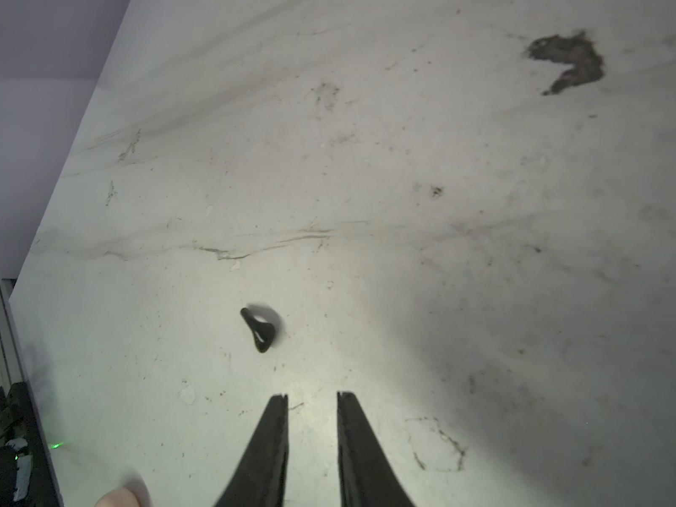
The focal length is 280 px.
What's the range from the camera to the black earbud at (261, 329)? Tell me briefly.
In this image, the depth of the black earbud at (261, 329) is roughly 171 mm.
What's the z-distance of the spot at (268, 450) from the camera? Tell me briefly.
The spot at (268, 450) sits 68 mm from the camera.
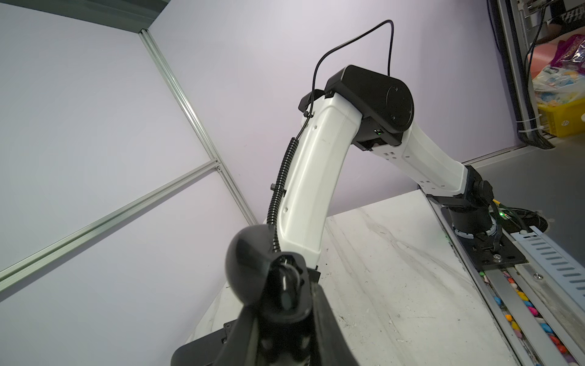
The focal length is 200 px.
What's the range from the camera to the spot at (135, 114)? Tell me briefly.
In this image, the depth of the spot at (135, 114) is roughly 696 mm.
What's the z-distance of the spot at (299, 32) from the camera? Tell me briefly.
The spot at (299, 32) sits 677 mm from the camera.
